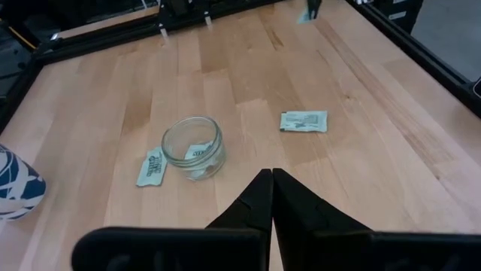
(1) Would a hand coming straight in from the right edge of the frame pass the green-and-white packet seen at (x=297, y=120)'s horizontal position before reaching the blue-and-white mug's?
Solution: yes
(2) Would a robot that believes the blue-and-white mug is further left than the green-and-white packet seen at (x=297, y=120) in this view be mistaken?
Solution: no
